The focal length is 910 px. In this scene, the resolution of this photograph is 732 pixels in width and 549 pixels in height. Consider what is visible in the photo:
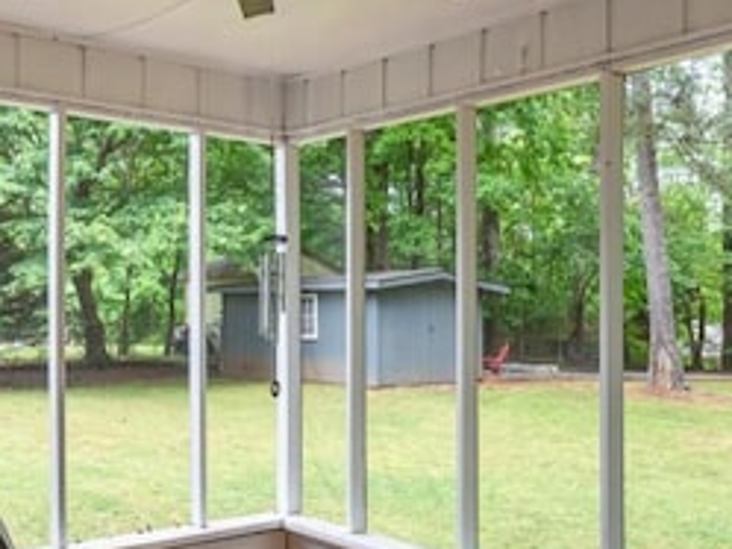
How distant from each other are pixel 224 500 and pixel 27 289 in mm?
1491

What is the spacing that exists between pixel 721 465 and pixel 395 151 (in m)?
2.13

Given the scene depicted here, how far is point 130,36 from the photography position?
4.09 metres

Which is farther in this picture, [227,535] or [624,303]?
[227,535]

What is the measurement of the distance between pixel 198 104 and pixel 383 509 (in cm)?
224

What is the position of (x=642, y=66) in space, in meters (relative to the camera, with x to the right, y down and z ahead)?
(1.02, -0.77, 3.45)

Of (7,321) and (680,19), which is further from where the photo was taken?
(7,321)

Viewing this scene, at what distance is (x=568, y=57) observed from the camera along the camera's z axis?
3635 millimetres

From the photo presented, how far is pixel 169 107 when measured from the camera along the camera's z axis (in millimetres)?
4523

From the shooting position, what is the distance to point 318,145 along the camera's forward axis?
16.1 ft

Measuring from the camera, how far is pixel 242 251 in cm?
491

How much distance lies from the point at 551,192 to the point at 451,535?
163 cm

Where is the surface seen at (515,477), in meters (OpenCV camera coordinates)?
(0.65, 0.89, 3.96)

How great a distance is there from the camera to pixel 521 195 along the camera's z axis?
13.2ft

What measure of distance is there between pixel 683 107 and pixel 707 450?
1.27 meters

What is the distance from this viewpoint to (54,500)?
4.07 meters

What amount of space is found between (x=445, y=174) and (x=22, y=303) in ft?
6.86

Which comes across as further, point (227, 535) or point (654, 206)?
point (227, 535)

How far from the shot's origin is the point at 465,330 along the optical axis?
4038 mm

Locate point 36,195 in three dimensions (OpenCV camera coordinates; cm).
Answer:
(-157, -37, 433)

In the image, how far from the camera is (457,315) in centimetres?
409
